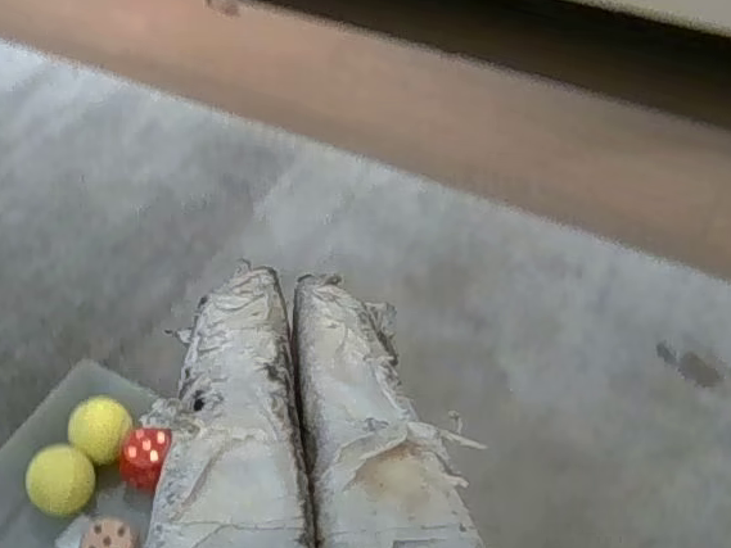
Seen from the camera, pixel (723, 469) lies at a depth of 89cm.
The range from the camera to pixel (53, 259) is 101cm.
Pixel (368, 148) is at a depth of 122cm.
